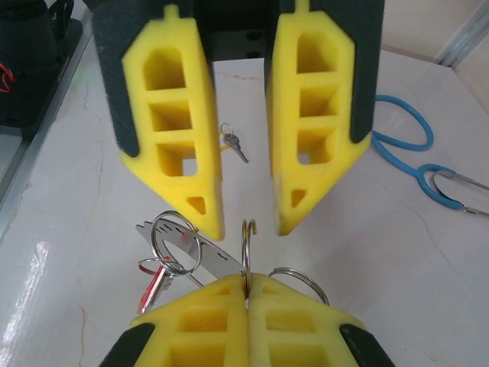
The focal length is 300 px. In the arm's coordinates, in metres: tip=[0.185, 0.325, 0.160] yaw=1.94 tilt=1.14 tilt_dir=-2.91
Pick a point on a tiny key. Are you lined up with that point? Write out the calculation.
Tiny key: at (235, 145)
Where the gripper would land if lowered vertically: (184, 356)
Gap right in the picture: about 0.030 m
Gap up in the picture: about 0.208 m
Picture right, in the arm's axes = (cos(yaw), sin(yaw)) = (cos(1.94), sin(1.94)) = (-0.361, 0.933)
Picture up, in the arm's axes = (-sin(yaw), cos(yaw)) = (-0.933, -0.361)
Move = gap right * picture right + gap up * picture up = 0.030 * (-0.361, 0.933) + 0.208 * (-0.933, -0.361) = (-0.205, -0.047) m
Target = tip + move = (0.185, 0.325) + (-0.205, -0.047) = (-0.020, 0.278) m
Length of the move = sqrt((-0.205)^2 + (-0.047)^2) = 0.210 m
Lined up (within 0.02 m)? 0.210 >= 0.02, so no
